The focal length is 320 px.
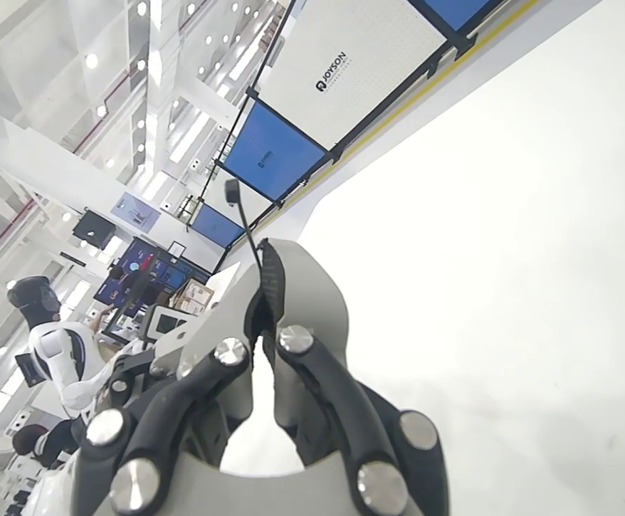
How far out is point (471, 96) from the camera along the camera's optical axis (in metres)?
0.428

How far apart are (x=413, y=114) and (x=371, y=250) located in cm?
194.2

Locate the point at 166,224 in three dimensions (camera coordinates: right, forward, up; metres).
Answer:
(-1.831, 3.789, 0.412)

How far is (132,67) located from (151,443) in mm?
5942

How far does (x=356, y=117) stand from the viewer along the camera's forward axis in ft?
7.965

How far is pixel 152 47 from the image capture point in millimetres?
4392

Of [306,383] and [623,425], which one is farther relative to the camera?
[623,425]

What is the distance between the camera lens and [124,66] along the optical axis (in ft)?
14.107

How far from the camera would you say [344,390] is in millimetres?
75

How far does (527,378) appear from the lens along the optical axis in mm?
201

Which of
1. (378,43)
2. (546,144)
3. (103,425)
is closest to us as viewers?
(103,425)

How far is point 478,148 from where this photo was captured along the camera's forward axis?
359 millimetres

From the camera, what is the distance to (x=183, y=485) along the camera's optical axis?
0.059 m

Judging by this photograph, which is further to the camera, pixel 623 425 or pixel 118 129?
pixel 118 129

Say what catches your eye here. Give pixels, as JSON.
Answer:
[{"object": "strap", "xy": [244, 222]}]

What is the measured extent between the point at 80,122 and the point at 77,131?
0.142m

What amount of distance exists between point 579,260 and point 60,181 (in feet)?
13.802

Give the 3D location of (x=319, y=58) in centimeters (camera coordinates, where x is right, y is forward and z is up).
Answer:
(3.6, 214.4, 133.5)
